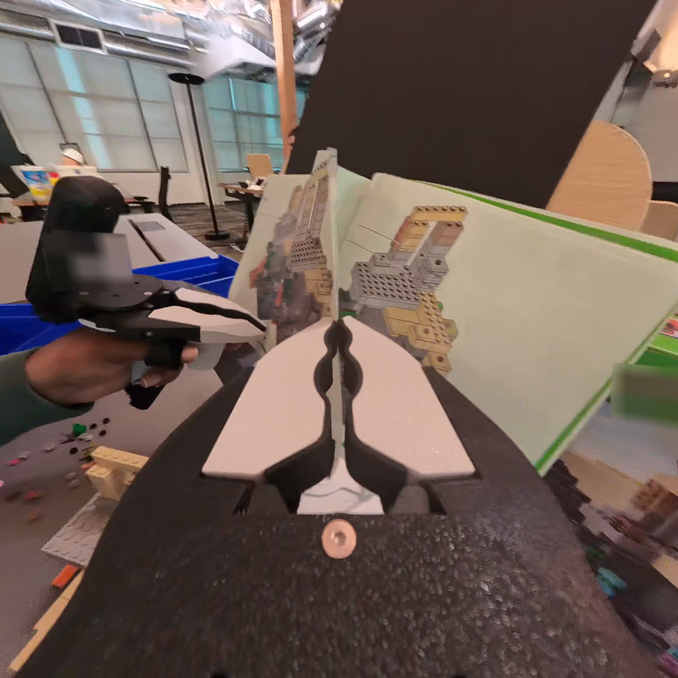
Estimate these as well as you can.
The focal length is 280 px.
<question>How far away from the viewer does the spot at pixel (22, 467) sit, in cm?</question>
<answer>Its depth is about 36.8 cm.</answer>
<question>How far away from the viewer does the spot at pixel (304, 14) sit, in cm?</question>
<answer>Its depth is about 344.7 cm.</answer>
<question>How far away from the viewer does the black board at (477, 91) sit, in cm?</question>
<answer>Its depth is about 17.4 cm.</answer>
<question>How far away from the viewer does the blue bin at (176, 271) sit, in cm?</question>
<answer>Its depth is about 79.0 cm.</answer>
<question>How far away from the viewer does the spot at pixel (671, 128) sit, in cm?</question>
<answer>Its depth is about 382.1 cm.</answer>
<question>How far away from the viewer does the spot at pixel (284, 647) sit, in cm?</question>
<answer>Its depth is about 3.9 cm.</answer>
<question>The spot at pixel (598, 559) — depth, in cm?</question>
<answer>It's roughly 19.4 cm from the lens.</answer>
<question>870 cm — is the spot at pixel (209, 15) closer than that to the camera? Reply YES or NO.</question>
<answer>YES</answer>
